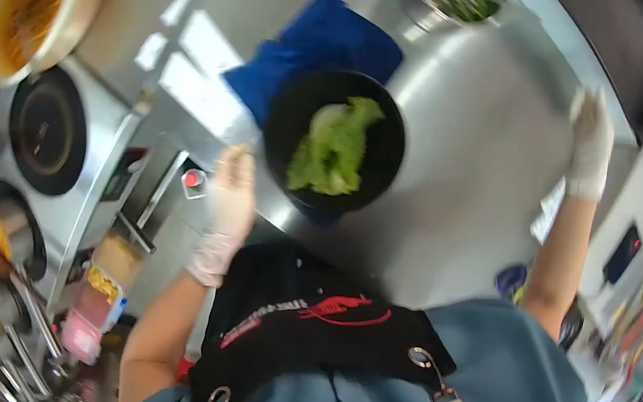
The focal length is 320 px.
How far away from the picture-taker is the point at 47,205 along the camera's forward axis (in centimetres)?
51.4

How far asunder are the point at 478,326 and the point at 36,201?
83.2 centimetres

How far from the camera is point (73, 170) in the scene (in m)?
0.49

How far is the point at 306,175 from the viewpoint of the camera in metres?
0.44

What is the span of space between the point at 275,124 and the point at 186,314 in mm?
295

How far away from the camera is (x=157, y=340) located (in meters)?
0.33

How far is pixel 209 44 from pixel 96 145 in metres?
0.28

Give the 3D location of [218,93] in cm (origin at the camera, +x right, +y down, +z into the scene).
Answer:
(-15.8, -16.4, 45.9)

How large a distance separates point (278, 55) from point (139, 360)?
1.500ft

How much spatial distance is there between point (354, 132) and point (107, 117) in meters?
0.43

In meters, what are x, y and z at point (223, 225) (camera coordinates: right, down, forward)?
(-0.113, 0.029, 0.363)

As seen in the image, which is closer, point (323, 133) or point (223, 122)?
point (323, 133)

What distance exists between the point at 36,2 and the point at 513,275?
1.12 meters

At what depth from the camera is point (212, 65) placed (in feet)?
1.47

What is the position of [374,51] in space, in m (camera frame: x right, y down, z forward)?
(0.085, -0.227, 0.451)

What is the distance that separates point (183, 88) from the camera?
1.504 feet

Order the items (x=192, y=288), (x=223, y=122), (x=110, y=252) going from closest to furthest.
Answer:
(x=192, y=288) → (x=223, y=122) → (x=110, y=252)

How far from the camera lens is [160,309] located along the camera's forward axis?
0.34 m

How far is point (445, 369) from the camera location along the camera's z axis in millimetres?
244

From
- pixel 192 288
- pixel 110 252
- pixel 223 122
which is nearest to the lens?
pixel 192 288

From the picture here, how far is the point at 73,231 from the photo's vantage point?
527 mm

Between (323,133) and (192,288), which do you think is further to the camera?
(323,133)
